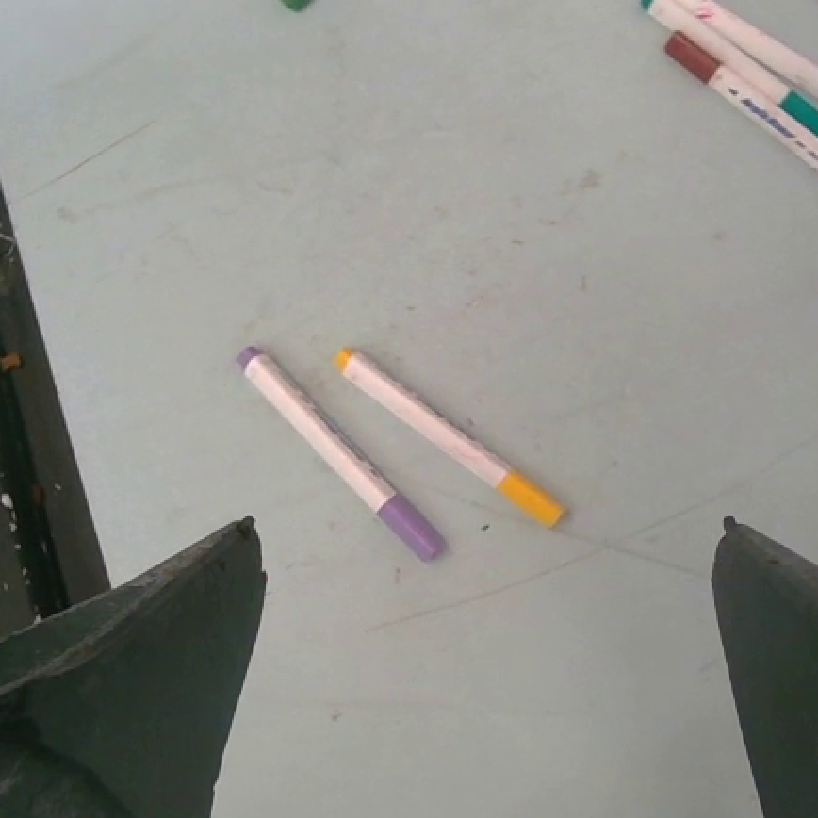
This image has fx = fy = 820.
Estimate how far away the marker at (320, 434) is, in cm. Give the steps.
Physical size ≈ 12.4 cm
Opposite edges: (241, 352), (438, 555)
Apparent size = √((438 − 241)² + (555 − 352)²) = 283 px
Distance = focal length × physical size / apparent size = 820 × 12.4 / 283 = 35.9 cm
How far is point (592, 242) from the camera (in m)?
0.401
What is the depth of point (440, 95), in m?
0.406
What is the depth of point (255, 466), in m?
0.356
